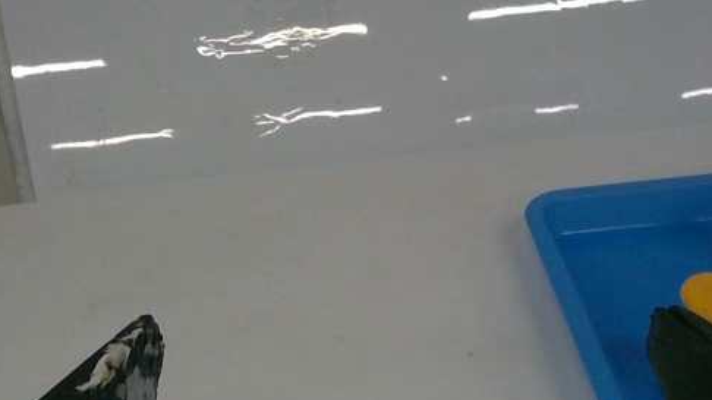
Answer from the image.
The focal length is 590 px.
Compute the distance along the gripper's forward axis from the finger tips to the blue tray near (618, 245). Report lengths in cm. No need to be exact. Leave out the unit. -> 30
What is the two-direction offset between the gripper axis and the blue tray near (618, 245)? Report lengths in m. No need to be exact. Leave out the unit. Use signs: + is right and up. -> (+0.20, -0.20)
